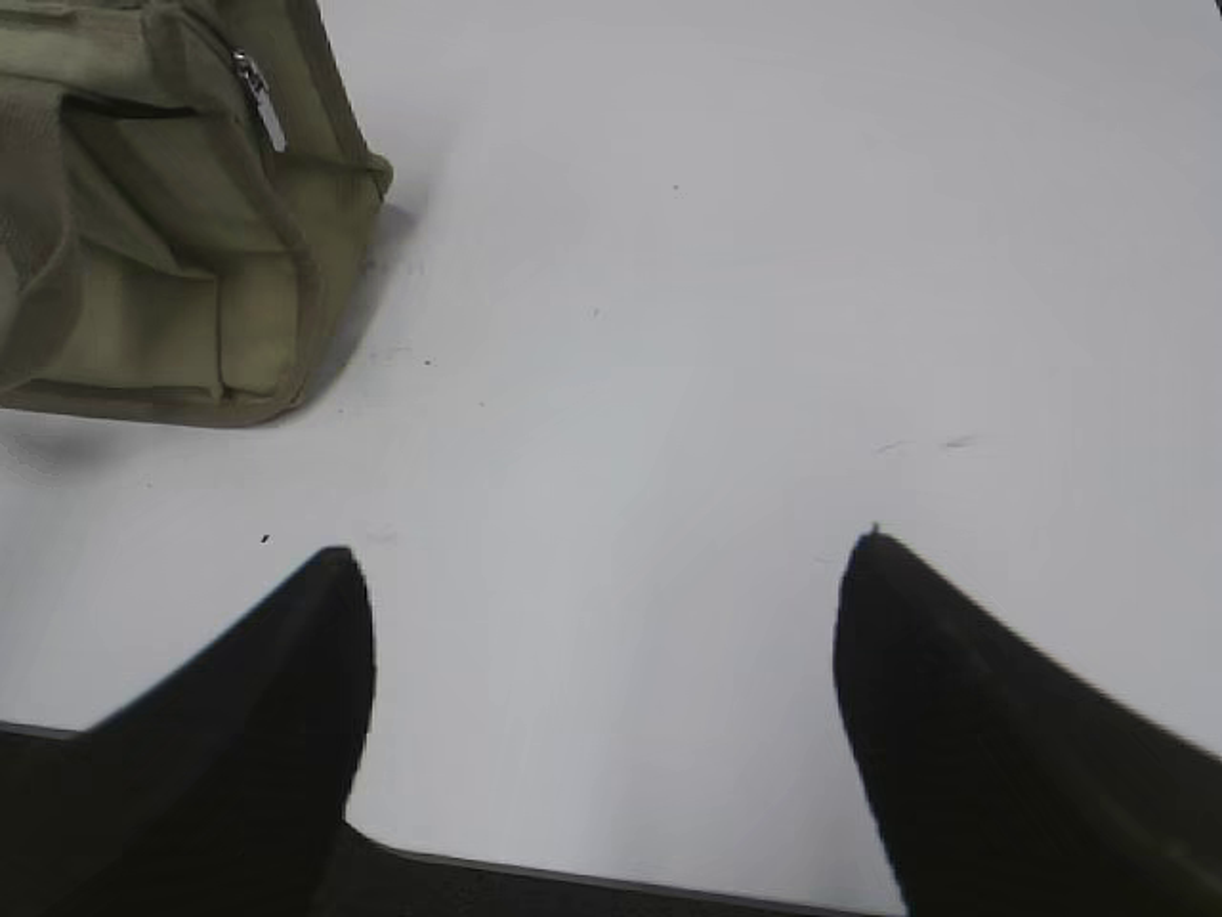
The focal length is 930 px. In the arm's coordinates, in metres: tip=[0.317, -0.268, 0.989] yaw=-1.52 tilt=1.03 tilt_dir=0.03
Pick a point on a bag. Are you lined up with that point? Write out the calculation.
Bag: at (172, 287)
Spot straight below the gripper: (575, 906)
Error right in the image: about -0.168 m
Error up in the image: about 0.225 m
Image right, in the arm's axes = (cos(yaw), sin(yaw)) = (cos(-1.52), sin(-1.52)) = (0.051, -0.999)
Image up, in the arm's axes = (-sin(yaw), cos(yaw)) = (0.999, 0.051)
Move = error right * image right + error up * image up = -0.168 * (0.051, -0.999) + 0.225 * (0.999, 0.051) = (0.216, 0.179) m
New position = tip + move = (0.317, -0.268) + (0.216, 0.179) = (0.533, -0.089) m
Distance to move = sqrt(0.216^2 + 0.179^2) = 0.281 m
Lined up (within 0.02 m)? 0.281 >= 0.02, so no
